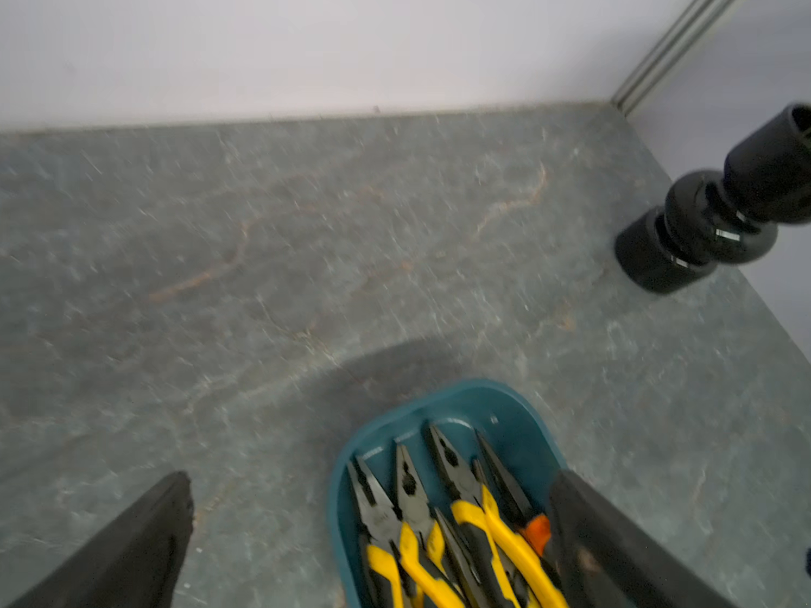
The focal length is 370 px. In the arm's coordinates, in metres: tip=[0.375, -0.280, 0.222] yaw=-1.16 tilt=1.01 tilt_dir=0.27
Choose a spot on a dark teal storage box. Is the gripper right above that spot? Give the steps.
Dark teal storage box: pixel (486, 406)
Where the gripper would land: (302, 505)
Gap right in the image ≈ 0.133 m
Gap up in the image ≈ 0.062 m
Image right, in the arm's axes = (cos(yaw), sin(yaw)) = (cos(-1.16), sin(-1.16)) = (0.399, -0.917)
Image up, in the arm's axes = (-sin(yaw), cos(yaw)) = (0.917, 0.399)
Move = gap right × image right + gap up × image up = 0.133 × (0.399, -0.917) + 0.062 × (0.917, 0.399) = (0.110, -0.097) m
Target = tip + move = (0.375, -0.280) + (0.110, -0.097) = (0.485, -0.377) m
Length of the move = √(0.110² + (-0.097)²) = 0.147 m
Lined up (within 0.02 m)? 0.147 ≥ 0.02, so no
